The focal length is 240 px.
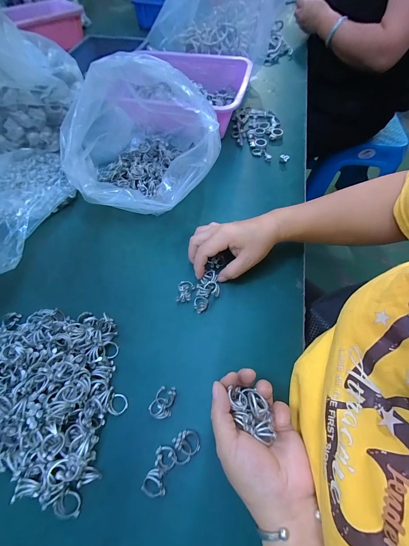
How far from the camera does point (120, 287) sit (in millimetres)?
354

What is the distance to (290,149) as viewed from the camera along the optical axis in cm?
48.5

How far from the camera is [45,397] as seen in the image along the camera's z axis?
0.803 ft

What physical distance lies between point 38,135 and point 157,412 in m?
0.50

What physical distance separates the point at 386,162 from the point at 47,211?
1.15m

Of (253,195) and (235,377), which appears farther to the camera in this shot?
(253,195)

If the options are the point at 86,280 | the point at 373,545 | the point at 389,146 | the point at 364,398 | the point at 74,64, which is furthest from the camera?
the point at 389,146

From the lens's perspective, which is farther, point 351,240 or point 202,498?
point 351,240

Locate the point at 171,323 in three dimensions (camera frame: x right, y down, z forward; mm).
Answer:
(-45, 68, 327)

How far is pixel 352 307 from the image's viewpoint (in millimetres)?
218

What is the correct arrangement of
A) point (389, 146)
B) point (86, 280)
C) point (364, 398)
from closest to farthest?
point (364, 398)
point (86, 280)
point (389, 146)

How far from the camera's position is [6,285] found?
359mm

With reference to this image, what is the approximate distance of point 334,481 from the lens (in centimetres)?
15.7

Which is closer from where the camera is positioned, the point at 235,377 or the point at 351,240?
the point at 235,377

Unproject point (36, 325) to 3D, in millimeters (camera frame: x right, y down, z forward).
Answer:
(-214, 66, 306)

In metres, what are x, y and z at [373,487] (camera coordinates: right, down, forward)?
(0.097, 0.123, 0.138)

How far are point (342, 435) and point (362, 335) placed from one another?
75mm

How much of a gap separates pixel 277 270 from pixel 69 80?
476 mm

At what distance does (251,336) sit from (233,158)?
357 mm

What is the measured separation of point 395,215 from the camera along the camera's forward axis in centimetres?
27.9

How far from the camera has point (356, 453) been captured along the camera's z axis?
0.16m

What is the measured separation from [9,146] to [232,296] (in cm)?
47.0

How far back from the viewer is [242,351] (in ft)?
1.02
